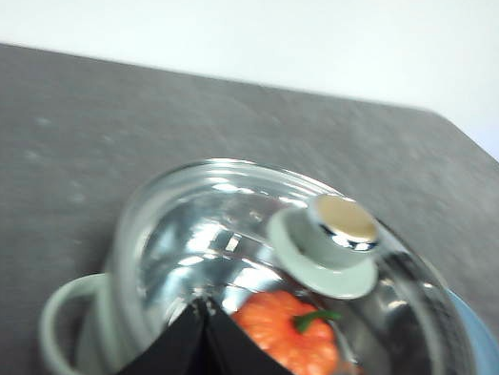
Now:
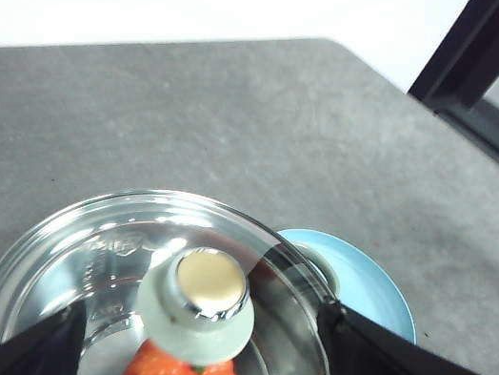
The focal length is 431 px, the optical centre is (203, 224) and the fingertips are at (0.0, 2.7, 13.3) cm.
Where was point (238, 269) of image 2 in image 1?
[368, 217]
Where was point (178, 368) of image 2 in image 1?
[281, 321]
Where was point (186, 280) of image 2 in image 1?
[321, 212]
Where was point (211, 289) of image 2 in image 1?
[344, 224]
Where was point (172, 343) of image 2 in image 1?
[300, 268]
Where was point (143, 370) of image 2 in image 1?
[250, 314]
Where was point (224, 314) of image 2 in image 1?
[354, 244]
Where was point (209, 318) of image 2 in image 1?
[339, 245]
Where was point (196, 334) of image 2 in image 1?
[320, 267]
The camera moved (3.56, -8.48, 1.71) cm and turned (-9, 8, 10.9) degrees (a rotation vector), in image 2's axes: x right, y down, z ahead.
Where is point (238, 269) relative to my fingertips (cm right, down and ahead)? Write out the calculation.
Same point in image 1: (368, 217)
Lens distortion: small
With the camera's turn undone = (368, 217) rotated by (9, -8, -10.9) degrees = (294, 126)
Shift in y = 126 − 269 = -143 px
Pixels from centre = 126 − 224 = -98 px
Depth = (focal length × move down − pixels from centre × move ahead) / shift = (431 × (-8.48) − (-98) × 1.71) / (-143) = (-3654.88 − (-167.58)) / (-143) = -3487.3 / (-143) = 24.4 cm
Right of the camera = (x − centre x) × depth / focal length = (238 − 203) × 24.4 / 431 = 2.0 cm
Down from the camera = (y − centre y) × depth / focal length = (269 − 224) × 24.4 / 431 = 2.5 cm
From the fingertips = (right, down, depth) − fingertips = (2.0, 2.5, 24.4) − (0.0, 2.7, 13.3) = (2.0, -0.2, 11.1) cm
Between the fingers? no
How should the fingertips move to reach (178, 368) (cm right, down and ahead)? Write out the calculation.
Same point in image 1: (281, 321)
Lens distortion: small
With the camera's turn undone = (281, 321) rotated by (9, -8, -10.9) degrees = (229, 241)
Shift in y = 241 − 368 = -127 px
Pixels from centre = 241 − 224 = 17 px
Depth = (focal length × move down − pixels from centre × move ahead) / shift = (431 × (-8.48) − 17 × 1.71) / (-127) = (-3654.88 − 29.07) / (-127) = -3683.95 / (-127) = 29.0 cm
Right of the camera = (x − centre x) × depth / focal length = (178 − 203) × 29.0 / 431 = -1.7 cm
Down from the camera = (y − centre y) × depth / focal length = (368 − 224) × 29.0 / 431 = 9.7 cm
From the fingertips = (right, down, depth) − fingertips = (-1.7, 9.7, 29.0) − (0.0, 2.7, 13.3) = (-1.7, 7.0, 15.7) cm
Between the fingers? no
